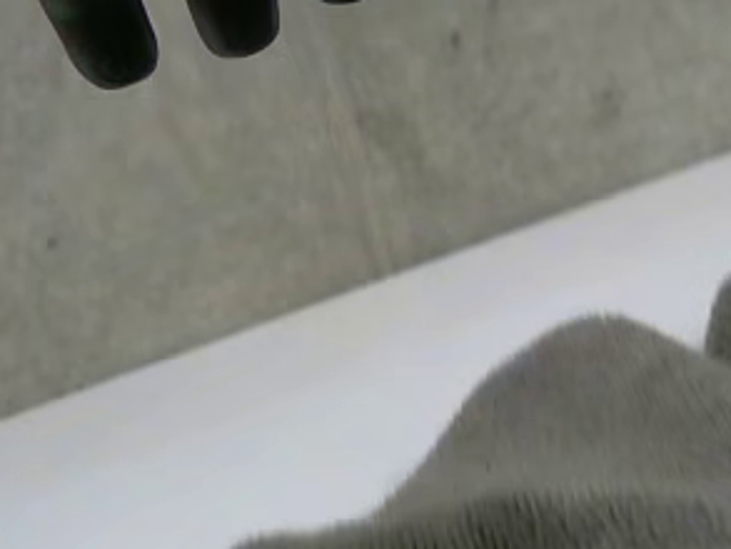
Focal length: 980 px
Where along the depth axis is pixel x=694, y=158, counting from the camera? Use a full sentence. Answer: The range from the camera to pixel x=694, y=158 is 80.7 centimeters.
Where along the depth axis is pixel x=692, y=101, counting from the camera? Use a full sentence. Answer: The range from the camera to pixel x=692, y=101 is 79.7 centimeters.
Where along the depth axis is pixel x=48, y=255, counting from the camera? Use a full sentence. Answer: The range from the camera to pixel x=48, y=255 is 68.7 centimeters.
